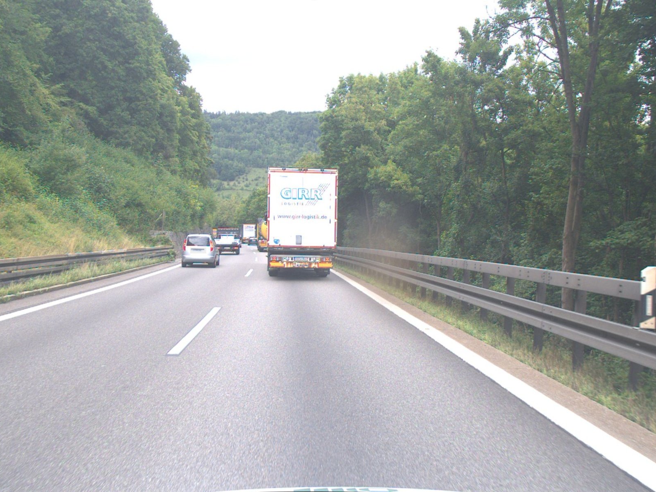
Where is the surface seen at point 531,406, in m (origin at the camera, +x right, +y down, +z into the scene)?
(1.87, 1.41, 6.15)

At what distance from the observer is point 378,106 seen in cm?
4847

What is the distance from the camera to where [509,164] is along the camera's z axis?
29.3m

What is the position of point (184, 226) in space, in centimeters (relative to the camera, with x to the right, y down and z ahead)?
(-1086, -141, 4981)

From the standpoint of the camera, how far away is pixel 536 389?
22.4 ft

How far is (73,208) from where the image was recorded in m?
32.8

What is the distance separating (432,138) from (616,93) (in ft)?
57.7

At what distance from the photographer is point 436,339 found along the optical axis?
10.2 metres

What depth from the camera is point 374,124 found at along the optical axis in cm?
4787

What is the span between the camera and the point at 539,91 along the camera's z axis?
26700mm

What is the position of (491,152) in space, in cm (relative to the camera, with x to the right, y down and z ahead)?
(779, -425, 3173)

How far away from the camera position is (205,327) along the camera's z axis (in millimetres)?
11073

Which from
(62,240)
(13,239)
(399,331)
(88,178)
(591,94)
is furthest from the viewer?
(88,178)

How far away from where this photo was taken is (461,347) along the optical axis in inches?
373

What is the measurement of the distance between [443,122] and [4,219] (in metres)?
21.0

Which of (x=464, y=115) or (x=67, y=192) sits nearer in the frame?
(x=464, y=115)

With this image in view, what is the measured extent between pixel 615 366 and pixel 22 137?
39.0 meters

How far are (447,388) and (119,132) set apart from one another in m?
49.0

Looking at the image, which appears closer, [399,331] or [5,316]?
[399,331]

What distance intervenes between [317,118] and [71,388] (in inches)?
1994

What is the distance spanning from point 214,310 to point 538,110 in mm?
18747

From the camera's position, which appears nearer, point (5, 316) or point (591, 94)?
point (5, 316)

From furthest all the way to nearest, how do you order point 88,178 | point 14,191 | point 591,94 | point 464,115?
point 88,178 → point 464,115 → point 14,191 → point 591,94
